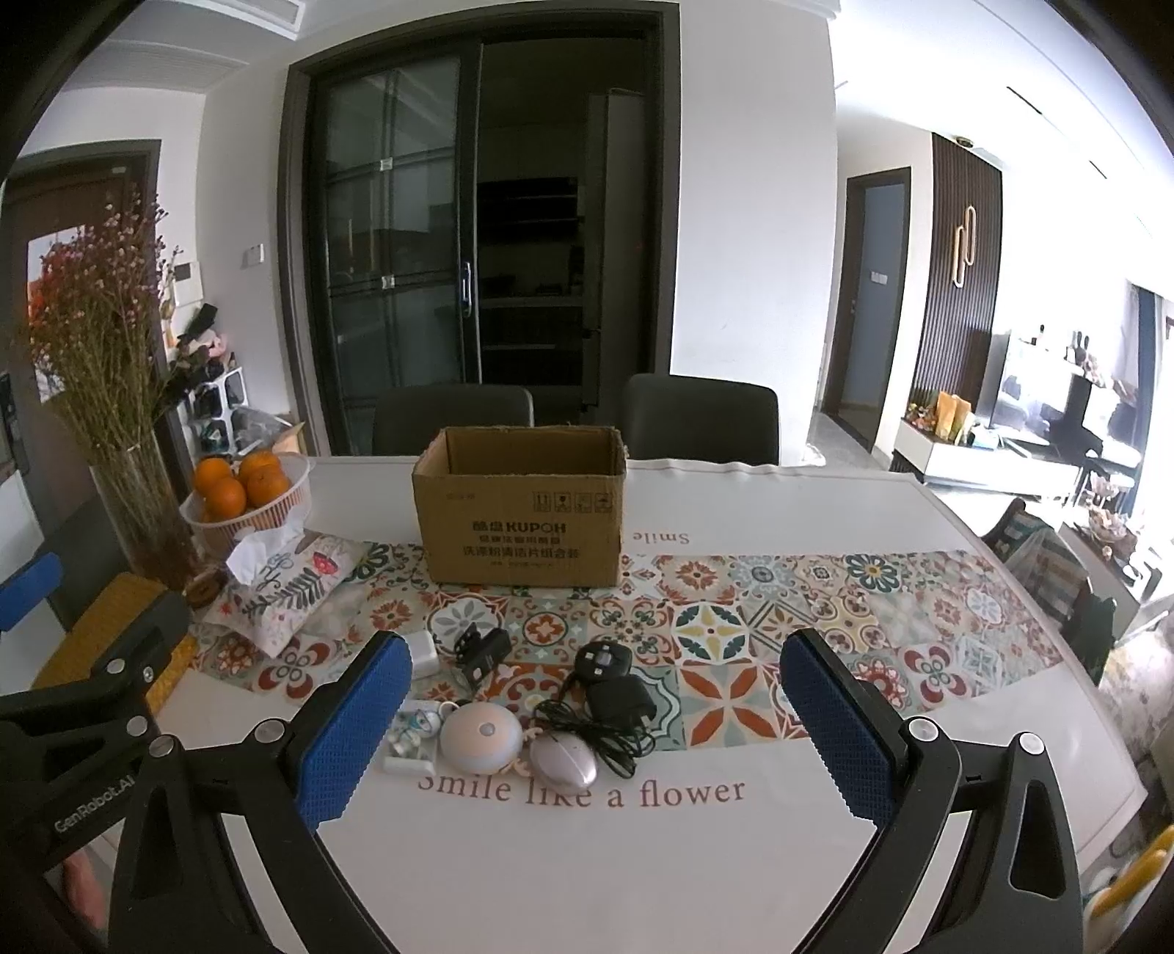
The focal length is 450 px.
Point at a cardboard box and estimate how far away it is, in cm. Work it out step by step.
Pixel: (511, 505)
Edges: (416, 506), (621, 506)
Span in pixels = 621 - 416 = 205 px
Actual span ≈ 22.6 cm
Depth = focal length · actual span / span in pixels = 450 · 22.6 / 205 = 49.6 cm
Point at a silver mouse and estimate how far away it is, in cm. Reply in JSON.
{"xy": [564, 766], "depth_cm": 31.8}
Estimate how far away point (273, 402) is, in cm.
165.0
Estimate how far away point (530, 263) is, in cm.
304.8
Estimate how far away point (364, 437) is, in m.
1.886
